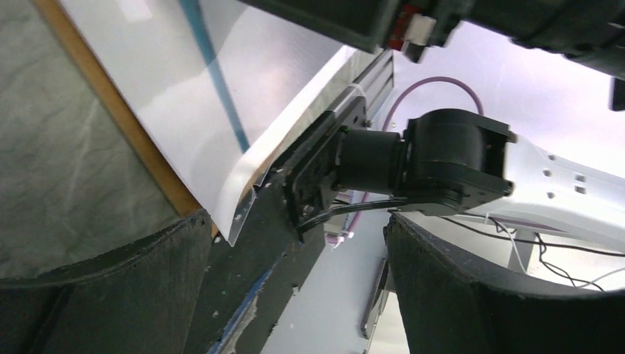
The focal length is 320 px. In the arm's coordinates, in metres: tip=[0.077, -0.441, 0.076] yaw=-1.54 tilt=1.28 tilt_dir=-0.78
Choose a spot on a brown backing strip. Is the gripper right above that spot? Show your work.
Brown backing strip: at (180, 198)
Going straight down, the gripper lands at: (200, 203)
Gap right in the image ≈ -0.012 m
Gap up in the image ≈ 0.004 m
Image right, in the arm's axes = (cos(yaw), sin(yaw)) = (cos(-1.54), sin(-1.54)) = (0.031, -1.000)
Image up, in the arm's axes = (-sin(yaw), cos(yaw)) = (1.000, 0.031)
Move = gap right × image right + gap up × image up = -0.012 × (0.031, -1.000) + 0.004 × (1.000, 0.031) = (0.004, 0.012) m
New position = tip + move = (0.077, -0.441) + (0.004, 0.012) = (0.081, -0.429) m
Length of the move = √(0.004² + 0.012²) = 0.013 m
Lined up (within 0.02 m)? 0.013 < 0.02, so yes
